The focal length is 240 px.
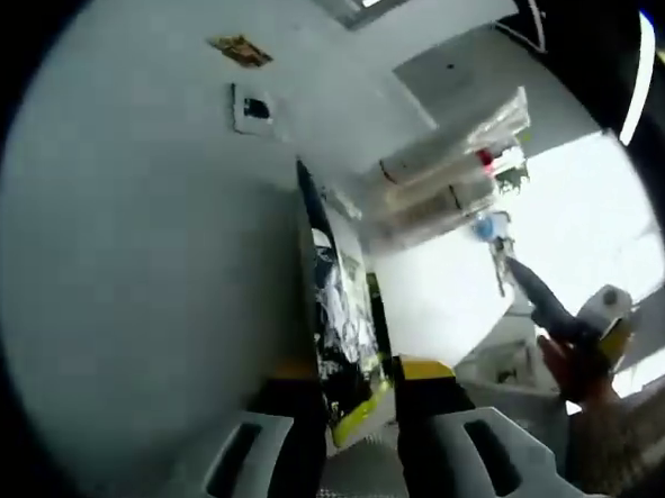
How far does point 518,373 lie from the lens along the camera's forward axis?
134.9cm

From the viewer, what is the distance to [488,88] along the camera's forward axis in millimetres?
1770

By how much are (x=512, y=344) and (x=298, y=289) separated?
7.118 ft

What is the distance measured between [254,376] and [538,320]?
278 mm

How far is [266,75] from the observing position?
18.9 centimetres

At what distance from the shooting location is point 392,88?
0.666m

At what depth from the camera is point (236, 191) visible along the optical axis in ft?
0.429

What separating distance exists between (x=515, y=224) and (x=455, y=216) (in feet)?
7.363

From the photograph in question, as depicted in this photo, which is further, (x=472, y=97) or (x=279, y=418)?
(x=472, y=97)

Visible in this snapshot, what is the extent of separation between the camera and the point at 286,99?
0.653 feet

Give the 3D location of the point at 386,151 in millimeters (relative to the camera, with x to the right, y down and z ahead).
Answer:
(80, -151, 337)

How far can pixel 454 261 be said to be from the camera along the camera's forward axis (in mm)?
395

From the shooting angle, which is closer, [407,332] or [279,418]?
[279,418]

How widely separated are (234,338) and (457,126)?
21.4 cm

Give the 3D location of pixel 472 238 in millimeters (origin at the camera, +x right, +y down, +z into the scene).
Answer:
(418, -33, 630)

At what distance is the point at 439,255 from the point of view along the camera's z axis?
1.122 ft

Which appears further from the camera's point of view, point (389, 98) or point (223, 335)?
point (389, 98)
